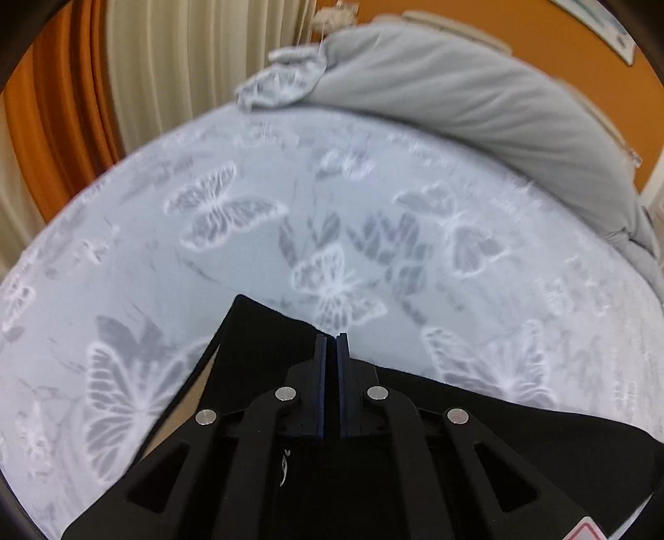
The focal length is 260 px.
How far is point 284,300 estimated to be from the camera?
0.587 ft

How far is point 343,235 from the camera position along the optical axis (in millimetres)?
226

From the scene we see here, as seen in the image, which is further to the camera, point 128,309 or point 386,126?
point 386,126

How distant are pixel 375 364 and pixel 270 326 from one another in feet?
0.234

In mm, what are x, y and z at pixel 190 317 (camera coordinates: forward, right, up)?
(158, -99, -27)

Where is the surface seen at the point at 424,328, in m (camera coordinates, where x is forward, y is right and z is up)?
(0.180, 0.068, -0.037)

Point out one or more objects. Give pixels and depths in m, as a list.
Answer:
- black pants (266, 332): 0.143 m
- grey rolled duvet (477, 96): 0.350 m

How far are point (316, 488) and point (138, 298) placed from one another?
180mm

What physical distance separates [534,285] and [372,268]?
20.4cm

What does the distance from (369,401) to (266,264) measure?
14.5cm

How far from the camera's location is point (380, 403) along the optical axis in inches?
2.85

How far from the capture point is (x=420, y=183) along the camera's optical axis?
31.3 centimetres

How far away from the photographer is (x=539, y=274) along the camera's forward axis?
0.245 meters

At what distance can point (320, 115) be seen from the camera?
0.427 meters

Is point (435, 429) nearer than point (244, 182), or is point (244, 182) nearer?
point (435, 429)

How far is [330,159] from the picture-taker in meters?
0.313

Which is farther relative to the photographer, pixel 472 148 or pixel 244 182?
pixel 472 148

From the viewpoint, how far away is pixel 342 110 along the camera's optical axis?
0.462 meters
